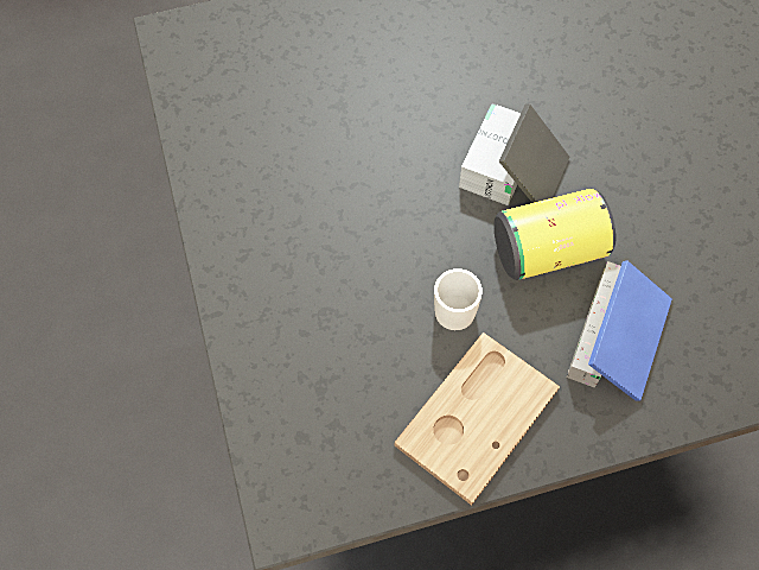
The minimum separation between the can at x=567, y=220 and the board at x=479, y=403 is 7 cm.
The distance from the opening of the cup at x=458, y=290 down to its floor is 5 cm.
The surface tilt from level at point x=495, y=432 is 0°.
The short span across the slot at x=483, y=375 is 2 cm.
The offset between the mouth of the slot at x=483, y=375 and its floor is 1 cm.
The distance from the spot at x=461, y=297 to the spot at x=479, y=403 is 12 cm.
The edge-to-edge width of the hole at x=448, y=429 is 3 cm.
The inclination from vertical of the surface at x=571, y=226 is 71°.
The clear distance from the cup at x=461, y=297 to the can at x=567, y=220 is 4 cm.
